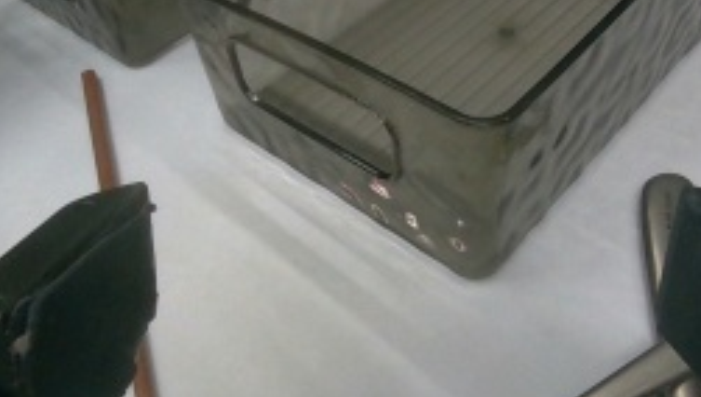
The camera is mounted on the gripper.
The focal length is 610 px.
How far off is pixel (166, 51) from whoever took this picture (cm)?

approximately 33 cm

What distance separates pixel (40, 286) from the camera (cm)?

approximately 6 cm

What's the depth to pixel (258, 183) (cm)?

approximately 26 cm

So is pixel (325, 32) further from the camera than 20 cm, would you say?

yes

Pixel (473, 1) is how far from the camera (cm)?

approximately 33 cm

